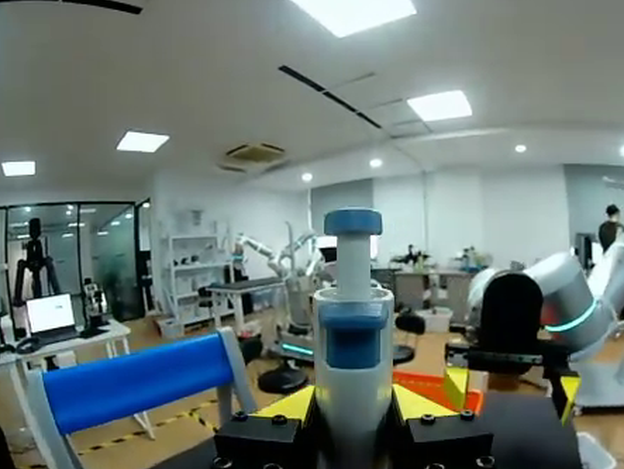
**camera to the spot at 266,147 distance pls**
Around 411.7 cm.

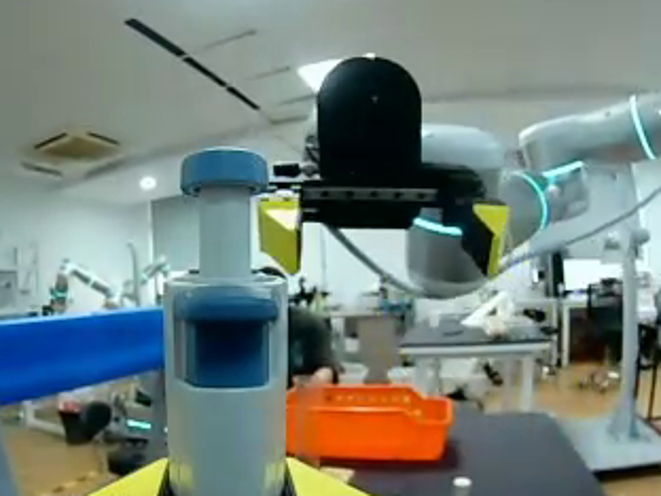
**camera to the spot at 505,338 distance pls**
Around 188.5 cm.

